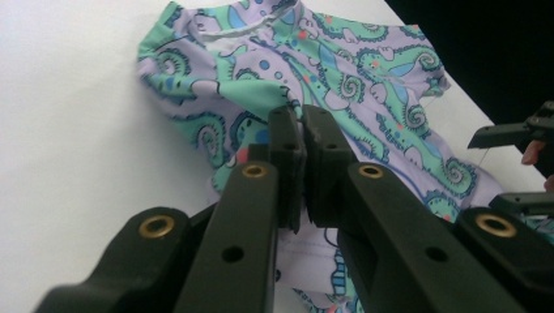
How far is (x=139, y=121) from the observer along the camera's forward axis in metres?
0.178

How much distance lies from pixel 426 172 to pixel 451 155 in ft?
0.164

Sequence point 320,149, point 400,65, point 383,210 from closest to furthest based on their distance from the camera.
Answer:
point 383,210 → point 320,149 → point 400,65

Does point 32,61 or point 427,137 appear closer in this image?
point 32,61

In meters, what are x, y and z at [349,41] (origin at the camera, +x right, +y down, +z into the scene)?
(0.082, -0.132, 0.321)

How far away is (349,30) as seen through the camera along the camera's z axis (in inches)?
12.94

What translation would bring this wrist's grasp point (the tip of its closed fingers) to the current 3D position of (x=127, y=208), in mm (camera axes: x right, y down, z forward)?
(-86, 33, 46)

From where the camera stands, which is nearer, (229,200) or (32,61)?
(229,200)

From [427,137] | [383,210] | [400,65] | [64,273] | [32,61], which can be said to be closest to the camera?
[383,210]

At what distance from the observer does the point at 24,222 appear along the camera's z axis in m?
0.133

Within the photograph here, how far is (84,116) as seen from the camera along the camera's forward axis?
165 mm

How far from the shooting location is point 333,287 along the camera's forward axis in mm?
119

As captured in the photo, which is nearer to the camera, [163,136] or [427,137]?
[163,136]

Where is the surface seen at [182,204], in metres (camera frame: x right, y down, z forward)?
(-0.056, 0.028, 0.167)

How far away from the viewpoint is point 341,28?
0.323 metres

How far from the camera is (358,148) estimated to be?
0.235 meters

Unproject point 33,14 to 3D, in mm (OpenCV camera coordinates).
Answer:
(-154, -90, 178)

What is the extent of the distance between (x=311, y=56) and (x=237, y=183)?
212 millimetres

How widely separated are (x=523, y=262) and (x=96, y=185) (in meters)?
0.174

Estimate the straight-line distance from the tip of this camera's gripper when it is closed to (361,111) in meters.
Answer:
0.166

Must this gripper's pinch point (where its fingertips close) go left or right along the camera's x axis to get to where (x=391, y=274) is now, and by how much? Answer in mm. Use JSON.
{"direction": "right", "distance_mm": 18}

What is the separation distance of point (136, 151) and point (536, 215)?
11.18 inches

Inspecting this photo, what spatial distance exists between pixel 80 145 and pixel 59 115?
22 millimetres

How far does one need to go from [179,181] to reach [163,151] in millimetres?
22

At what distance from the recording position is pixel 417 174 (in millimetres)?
244

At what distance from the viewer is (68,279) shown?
0.130 m

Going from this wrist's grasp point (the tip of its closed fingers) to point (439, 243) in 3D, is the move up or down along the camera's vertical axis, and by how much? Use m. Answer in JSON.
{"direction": "down", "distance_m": 0.021}
